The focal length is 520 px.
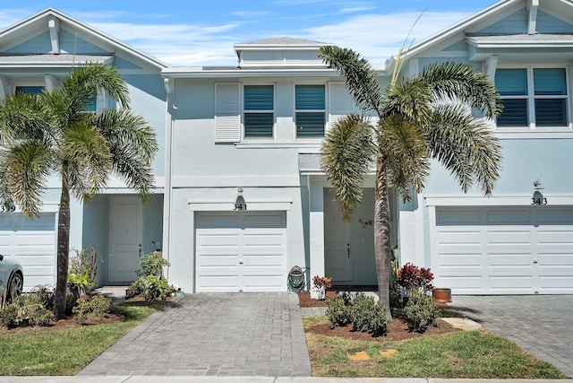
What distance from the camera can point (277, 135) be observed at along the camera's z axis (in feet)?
47.9

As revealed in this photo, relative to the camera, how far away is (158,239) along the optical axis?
15.7m

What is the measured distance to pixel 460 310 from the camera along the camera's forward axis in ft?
37.3

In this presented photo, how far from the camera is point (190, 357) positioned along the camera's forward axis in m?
7.85

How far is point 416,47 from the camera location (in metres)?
13.6

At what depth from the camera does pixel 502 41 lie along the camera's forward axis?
522 inches

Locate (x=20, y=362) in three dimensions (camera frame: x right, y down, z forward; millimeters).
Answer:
(-3793, 2435, 7469)

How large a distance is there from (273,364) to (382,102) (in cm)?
519

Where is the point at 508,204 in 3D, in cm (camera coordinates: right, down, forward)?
(574, 32, 1359)

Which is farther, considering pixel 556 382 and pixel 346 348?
pixel 346 348

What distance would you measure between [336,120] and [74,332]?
853 cm

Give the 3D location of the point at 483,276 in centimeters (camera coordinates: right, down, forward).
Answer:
(513, 222, 1368)

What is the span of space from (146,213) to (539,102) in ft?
37.8

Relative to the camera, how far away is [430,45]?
44.9 feet

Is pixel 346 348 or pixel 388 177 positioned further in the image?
pixel 388 177

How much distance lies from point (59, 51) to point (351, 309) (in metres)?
11.5

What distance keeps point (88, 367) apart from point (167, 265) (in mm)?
6429

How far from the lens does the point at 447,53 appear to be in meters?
14.0

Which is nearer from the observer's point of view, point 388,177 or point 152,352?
point 152,352

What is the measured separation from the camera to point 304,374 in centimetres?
696

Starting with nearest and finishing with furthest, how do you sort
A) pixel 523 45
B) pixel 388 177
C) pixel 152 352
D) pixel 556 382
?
pixel 556 382, pixel 152 352, pixel 388 177, pixel 523 45

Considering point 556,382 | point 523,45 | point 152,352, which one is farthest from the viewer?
point 523,45

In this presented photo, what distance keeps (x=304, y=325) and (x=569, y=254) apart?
798 cm
